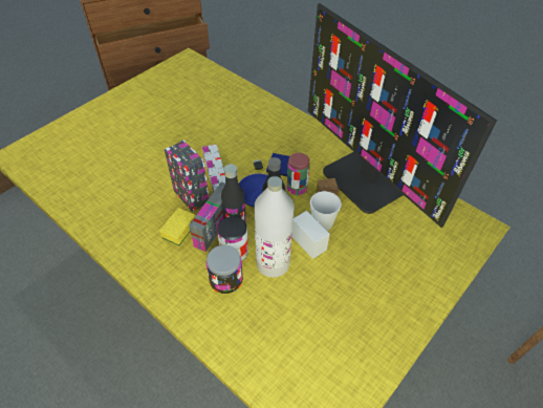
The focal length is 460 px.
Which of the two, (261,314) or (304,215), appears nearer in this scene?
(261,314)

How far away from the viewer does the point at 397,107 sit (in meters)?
1.12

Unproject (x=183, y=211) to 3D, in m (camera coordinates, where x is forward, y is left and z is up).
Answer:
(1.257, 0.241, -0.020)

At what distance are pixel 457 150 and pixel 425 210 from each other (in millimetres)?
225

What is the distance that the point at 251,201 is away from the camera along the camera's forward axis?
4.345 ft

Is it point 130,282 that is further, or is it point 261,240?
point 130,282

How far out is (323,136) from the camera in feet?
4.97

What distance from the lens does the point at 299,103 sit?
264.8 cm

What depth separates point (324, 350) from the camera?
3.419 feet

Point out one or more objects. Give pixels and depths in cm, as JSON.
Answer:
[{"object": "bottle", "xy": [233, 195], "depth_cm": 113.3}, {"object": "jar", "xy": [224, 269], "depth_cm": 106.5}, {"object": "box", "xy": [208, 220], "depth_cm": 116.0}]

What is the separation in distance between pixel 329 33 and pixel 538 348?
140.2cm

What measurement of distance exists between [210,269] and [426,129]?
603mm

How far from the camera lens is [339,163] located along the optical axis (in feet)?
4.67

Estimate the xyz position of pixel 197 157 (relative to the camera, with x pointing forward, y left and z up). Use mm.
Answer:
(1202, 194, 121)

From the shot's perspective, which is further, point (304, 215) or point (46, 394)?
point (46, 394)

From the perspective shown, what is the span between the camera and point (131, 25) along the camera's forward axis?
2.09m

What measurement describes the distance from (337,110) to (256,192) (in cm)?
33.5

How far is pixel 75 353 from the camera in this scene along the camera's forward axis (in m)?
1.68
